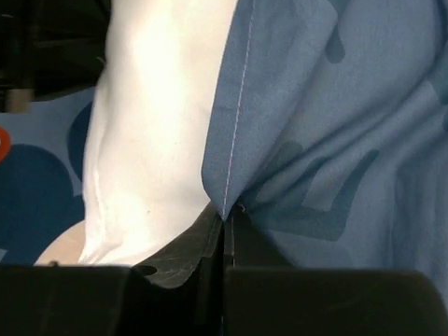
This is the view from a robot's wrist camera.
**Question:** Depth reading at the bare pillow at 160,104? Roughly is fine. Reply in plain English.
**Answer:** 168 mm, roughly.

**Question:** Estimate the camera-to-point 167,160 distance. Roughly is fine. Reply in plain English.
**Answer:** 162 mm, roughly.

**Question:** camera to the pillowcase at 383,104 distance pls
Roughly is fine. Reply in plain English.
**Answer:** I'd say 172 mm.

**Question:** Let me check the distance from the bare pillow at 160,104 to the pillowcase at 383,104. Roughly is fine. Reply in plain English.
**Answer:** Roughly 106 mm.

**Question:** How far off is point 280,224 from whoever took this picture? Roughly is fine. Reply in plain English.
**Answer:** The depth is 162 mm.

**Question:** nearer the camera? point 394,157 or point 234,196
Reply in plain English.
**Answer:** Point 234,196 is closest.

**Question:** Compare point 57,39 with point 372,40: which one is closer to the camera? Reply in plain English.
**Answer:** Point 57,39.

